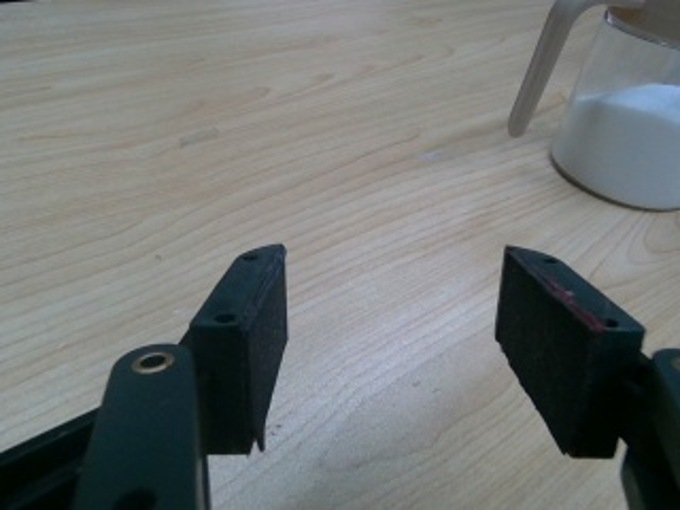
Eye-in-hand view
(1) In terms of distance from the camera, by what margin does the surface at (54,28) exceed the surface at (432,423)?
Solution: About 8.3 inches
(2) In terms of distance from the camera, by what margin does the surface at (132,24) exceed the surface at (587,79)?
Solution: About 5.8 inches
(3) From the camera, how far is the surface at (559,224)?
Solution: About 8.5 inches
(4) Would you say the surface at (22,28) sits under 6 inches away from the camera? True or false?
Solution: False
